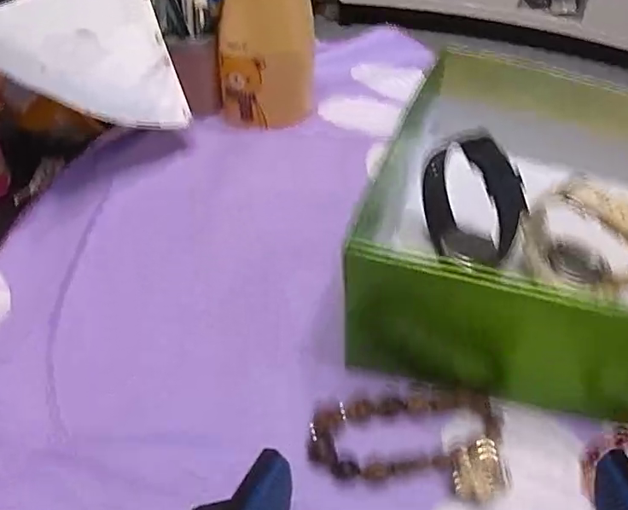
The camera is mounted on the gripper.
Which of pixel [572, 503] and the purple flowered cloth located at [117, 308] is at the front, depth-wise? Pixel [572, 503].
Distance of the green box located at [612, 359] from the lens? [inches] 6.6 in.
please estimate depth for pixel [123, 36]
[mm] 358 mm.
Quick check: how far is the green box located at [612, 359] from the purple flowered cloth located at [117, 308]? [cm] 22.9 cm.
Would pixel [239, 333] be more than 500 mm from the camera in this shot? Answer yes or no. No.
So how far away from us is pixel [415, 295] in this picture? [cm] 18.0 cm.
